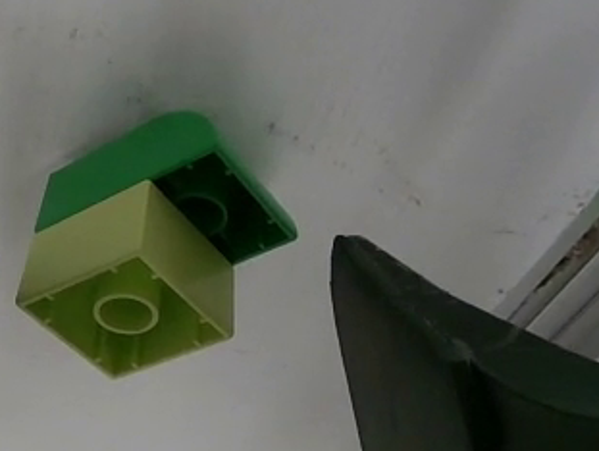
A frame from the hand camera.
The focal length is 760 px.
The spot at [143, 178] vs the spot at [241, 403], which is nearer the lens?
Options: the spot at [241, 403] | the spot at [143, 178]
the spot at [143, 178]
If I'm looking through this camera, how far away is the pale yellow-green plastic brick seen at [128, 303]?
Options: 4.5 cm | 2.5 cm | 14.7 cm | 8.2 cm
14.7 cm
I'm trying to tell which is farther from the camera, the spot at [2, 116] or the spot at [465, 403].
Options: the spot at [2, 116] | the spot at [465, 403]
the spot at [2, 116]
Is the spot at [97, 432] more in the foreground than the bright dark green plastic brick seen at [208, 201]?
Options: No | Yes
No
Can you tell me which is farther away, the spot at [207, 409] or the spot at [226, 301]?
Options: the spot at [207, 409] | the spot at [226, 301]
the spot at [207, 409]
